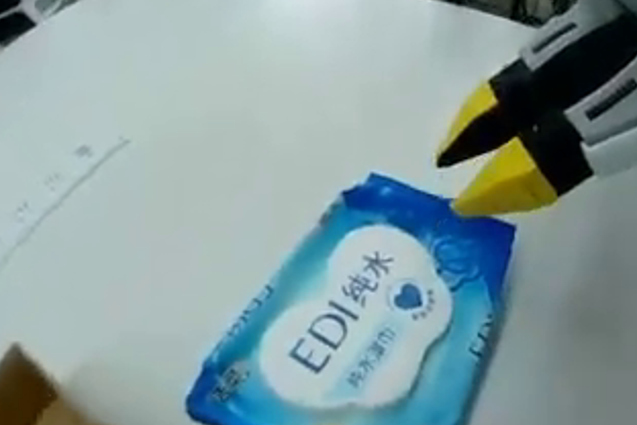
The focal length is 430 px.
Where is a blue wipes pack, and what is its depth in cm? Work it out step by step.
Location: (356, 356)
Edges: (279, 271), (468, 401)
Span in pixels = sqrt((468 - 279)^2 + (401 - 271)^2) = 229 px
Real span: about 11.5 cm
Distance = focal length * real span / span in pixels = 430 * 11.5 / 229 = 21.6 cm
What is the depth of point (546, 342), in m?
0.235
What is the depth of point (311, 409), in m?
0.185
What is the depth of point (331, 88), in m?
0.395
